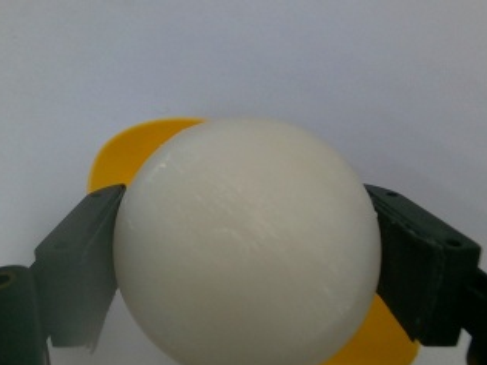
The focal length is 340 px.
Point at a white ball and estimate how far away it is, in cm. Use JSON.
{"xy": [248, 253], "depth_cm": 6.5}
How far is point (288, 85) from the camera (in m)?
0.203
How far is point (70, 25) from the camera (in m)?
0.248
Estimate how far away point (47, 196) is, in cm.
19.8
